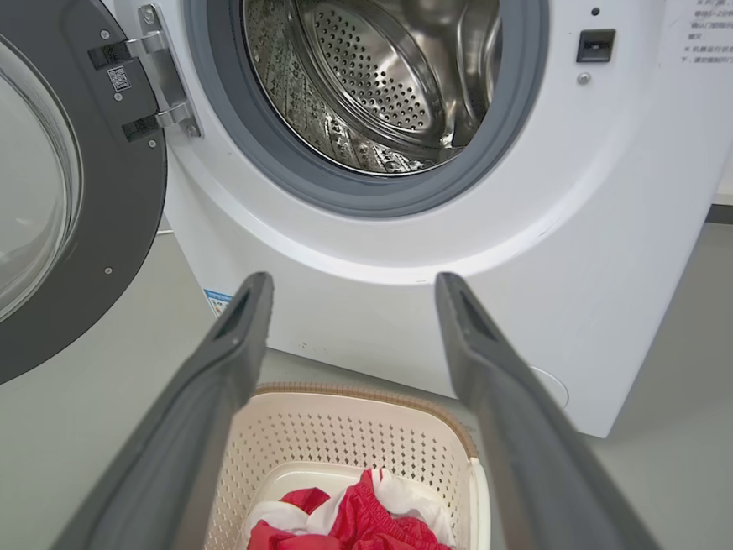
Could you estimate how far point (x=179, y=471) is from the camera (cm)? 6.5cm
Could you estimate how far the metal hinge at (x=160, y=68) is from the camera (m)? 0.426m
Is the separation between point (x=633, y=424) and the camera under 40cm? Nope
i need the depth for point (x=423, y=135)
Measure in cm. 77.7cm
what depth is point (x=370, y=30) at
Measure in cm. 69.6cm
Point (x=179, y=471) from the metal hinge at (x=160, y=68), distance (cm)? 48.2cm
